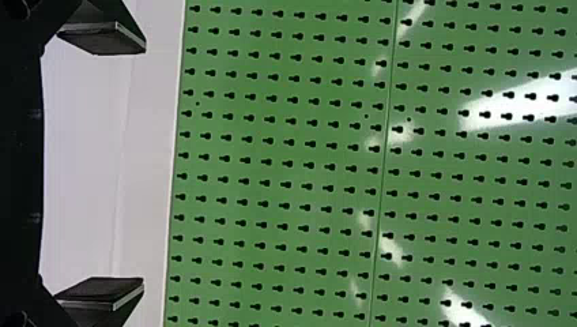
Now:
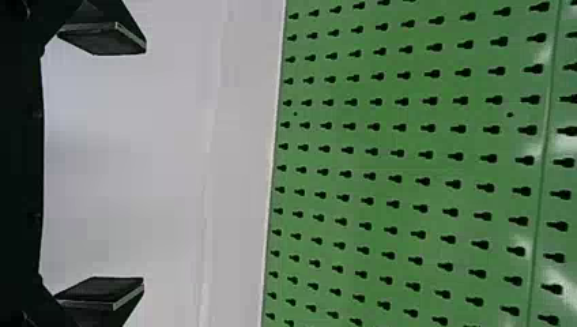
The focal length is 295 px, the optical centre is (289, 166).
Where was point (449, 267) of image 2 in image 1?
[327, 230]
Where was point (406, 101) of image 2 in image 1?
[296, 100]
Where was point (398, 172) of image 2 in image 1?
[290, 158]
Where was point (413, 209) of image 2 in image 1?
[300, 189]
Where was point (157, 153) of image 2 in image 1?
[69, 138]
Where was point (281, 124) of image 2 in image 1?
[182, 112]
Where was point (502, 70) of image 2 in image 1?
[362, 82]
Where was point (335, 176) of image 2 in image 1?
[236, 162]
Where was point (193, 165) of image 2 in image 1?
[104, 152]
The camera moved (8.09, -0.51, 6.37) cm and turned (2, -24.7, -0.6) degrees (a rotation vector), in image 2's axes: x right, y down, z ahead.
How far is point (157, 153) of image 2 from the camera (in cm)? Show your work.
Match in image 1: (69, 138)
Lens distortion: small
Corrected for the turn = (69, 138) rotated by (-2, 24.7, 0.6) degrees = (227, 151)
Shift in x = 227 − 157 = 70 px
Pixels from centre = 227 − 289 = -62 px
Depth = (focal length × move right − pixels from centre × move ahead) / shift = (295 × 8.09 − (-62) × 6.37) / 70 = (2386.55 − (-394.94)) / 70 = 2781.49 / 70 = 39.7 cm
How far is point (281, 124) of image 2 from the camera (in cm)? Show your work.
Match in image 1: (182, 112)
Lens distortion: small
Corrected for the turn = (182, 112) rotated by (-2, 24.7, 0.6) degrees = (314, 125)
Shift in x = 314 − 281 = 33 px
Pixels from centre = 314 − 289 = 25 px
Depth = (focal length × move right − pixels from centre × move ahead) / shift = (295 × 8.09 − 25 × 6.37) / 33 = (2386.55 − 159.25) / 33 = 2227.3 / 33 = 67.5 cm
